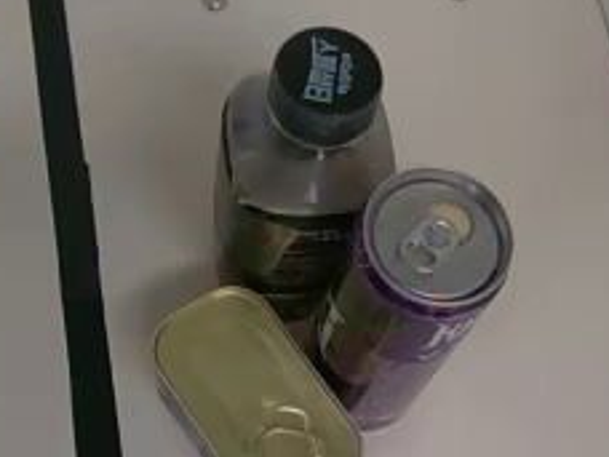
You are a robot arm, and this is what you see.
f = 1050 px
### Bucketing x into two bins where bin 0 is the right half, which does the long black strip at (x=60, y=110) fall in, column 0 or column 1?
column 1

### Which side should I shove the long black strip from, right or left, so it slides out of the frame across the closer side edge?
right

